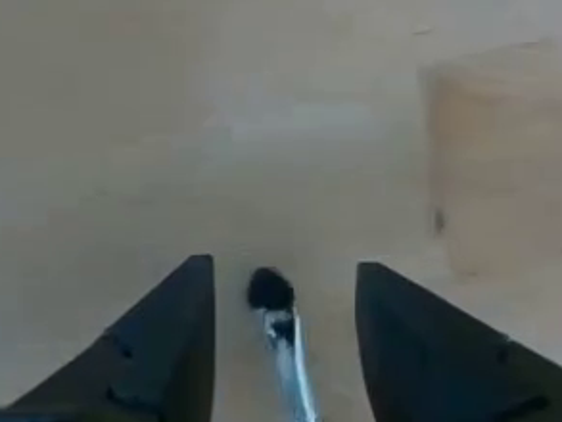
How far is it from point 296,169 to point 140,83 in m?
0.034

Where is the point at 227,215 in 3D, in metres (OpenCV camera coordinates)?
(-0.011, 0.001, 0.122)

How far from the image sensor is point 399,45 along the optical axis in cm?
12.2

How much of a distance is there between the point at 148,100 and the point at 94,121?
0.011 metres

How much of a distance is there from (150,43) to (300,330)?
0.065 meters

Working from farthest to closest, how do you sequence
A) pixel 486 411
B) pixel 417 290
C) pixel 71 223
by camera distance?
pixel 71 223 > pixel 417 290 > pixel 486 411

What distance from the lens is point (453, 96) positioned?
127 millimetres

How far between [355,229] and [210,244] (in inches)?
1.18

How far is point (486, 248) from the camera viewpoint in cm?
13.7

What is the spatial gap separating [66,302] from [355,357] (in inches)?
2.42

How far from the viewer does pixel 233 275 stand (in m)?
0.125

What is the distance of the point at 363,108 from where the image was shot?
123mm

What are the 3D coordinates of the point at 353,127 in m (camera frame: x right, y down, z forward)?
(0.014, -0.017, 0.124)

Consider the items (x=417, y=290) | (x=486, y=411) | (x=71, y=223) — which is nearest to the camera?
(x=486, y=411)

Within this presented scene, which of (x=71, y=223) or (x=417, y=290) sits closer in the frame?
(x=417, y=290)

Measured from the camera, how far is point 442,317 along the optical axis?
0.084 m

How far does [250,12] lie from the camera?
0.372 feet

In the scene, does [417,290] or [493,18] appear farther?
[493,18]

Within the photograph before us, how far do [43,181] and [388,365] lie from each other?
0.225 feet

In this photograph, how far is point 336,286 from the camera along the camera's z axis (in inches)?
5.15

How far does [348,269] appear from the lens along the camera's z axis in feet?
0.428

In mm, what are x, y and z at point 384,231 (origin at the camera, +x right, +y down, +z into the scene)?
(21, 4, 130)

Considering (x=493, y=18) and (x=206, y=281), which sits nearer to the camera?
(x=206, y=281)
